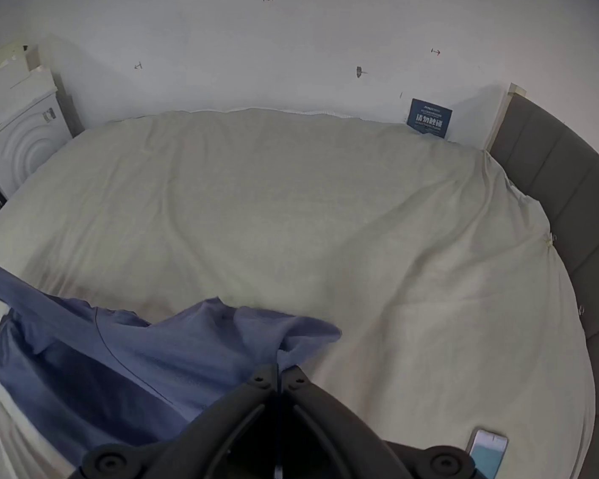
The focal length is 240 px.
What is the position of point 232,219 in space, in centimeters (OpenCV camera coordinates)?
(-11.7, -3.6, 41.1)

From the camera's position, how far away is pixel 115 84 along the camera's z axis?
0.833 metres

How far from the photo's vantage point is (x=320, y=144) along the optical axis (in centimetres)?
63.4

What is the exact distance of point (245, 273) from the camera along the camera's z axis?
0.337 m

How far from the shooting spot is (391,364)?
0.857ft

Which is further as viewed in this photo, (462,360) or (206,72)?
(206,72)

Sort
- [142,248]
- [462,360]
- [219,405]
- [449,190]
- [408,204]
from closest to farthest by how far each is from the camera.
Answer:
[219,405]
[462,360]
[142,248]
[408,204]
[449,190]

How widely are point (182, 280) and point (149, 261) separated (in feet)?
0.262

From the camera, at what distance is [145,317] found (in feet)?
0.926

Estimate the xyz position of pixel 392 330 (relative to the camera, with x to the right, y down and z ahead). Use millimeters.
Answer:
(125, 118, 288)

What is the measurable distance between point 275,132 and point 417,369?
26.94 inches

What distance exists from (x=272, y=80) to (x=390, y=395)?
40.51 inches

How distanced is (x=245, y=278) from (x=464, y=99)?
3.423 ft

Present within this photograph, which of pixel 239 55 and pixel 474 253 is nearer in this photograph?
pixel 474 253

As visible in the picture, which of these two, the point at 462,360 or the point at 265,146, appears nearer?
the point at 462,360

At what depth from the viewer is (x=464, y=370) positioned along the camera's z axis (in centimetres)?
24.8

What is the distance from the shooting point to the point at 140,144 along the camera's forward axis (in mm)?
655

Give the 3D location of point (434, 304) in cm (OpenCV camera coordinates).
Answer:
(20.2, 9.1, 31.2)

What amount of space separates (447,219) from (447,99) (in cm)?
66.9

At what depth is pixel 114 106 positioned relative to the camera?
3.030 feet

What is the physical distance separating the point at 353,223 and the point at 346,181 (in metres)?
0.134

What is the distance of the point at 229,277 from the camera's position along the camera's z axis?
332 millimetres

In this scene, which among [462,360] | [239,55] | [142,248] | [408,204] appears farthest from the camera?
[239,55]
